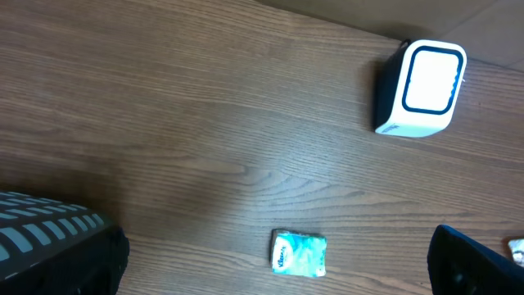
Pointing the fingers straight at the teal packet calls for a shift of 49 mm right and 211 mm down.
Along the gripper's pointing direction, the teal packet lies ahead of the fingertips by 195 mm.
